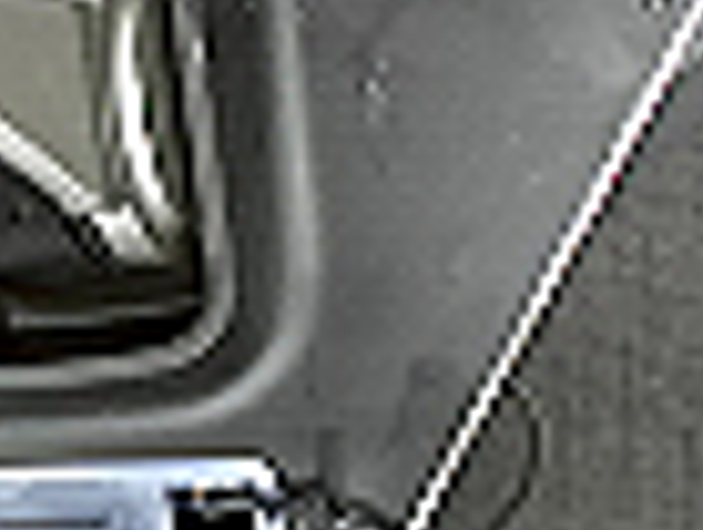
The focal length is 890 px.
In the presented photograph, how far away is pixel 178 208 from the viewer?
13.95 inches

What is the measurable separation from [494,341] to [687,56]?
0.447 feet

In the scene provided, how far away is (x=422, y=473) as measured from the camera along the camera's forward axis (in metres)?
0.397

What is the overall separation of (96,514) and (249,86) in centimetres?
21.1

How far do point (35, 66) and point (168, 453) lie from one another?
0.198m

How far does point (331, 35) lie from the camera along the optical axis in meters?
0.389

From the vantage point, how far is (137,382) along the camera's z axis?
15.91 inches

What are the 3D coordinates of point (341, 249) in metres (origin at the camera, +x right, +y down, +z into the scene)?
(-0.006, -0.007, 0.393)

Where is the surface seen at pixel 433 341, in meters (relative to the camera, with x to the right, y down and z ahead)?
(0.033, 0.033, 0.392)

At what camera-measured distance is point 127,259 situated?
35.3cm

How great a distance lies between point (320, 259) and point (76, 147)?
130 mm

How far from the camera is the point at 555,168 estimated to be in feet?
1.257

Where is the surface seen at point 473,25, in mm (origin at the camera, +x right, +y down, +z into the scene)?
(48, -98, 384)

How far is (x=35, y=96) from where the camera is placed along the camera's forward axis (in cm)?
28.1

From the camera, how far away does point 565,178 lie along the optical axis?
383 mm

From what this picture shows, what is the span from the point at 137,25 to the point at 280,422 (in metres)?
0.183

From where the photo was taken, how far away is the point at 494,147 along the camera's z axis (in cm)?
38.5

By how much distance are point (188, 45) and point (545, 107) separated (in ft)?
0.480
